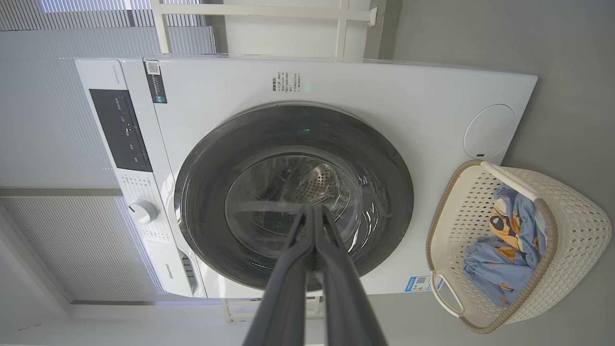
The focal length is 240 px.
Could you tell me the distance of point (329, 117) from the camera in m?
0.369

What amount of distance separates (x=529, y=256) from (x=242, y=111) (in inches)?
21.28

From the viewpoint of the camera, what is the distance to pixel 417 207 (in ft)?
1.711

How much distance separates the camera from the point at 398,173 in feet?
1.388

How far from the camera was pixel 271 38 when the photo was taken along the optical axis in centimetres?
114.6

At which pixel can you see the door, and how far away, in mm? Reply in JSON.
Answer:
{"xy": [201, 192], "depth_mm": 430}

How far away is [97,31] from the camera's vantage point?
3.402ft

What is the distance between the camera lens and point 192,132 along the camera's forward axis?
417 millimetres

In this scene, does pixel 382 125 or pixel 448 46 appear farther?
pixel 448 46

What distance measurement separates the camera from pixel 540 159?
16.40 inches

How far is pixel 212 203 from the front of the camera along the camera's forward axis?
0.457 metres

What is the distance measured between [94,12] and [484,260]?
1.647 m

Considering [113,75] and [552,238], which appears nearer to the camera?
[552,238]

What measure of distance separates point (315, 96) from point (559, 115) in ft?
1.362

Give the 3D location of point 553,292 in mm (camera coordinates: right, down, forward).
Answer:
(368, 179, 329)

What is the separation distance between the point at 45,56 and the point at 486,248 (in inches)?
73.25

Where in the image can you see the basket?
(576, 216)

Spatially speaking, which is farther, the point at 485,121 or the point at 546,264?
the point at 485,121

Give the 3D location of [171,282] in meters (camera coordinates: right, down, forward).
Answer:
(-0.350, 0.291, 0.617)
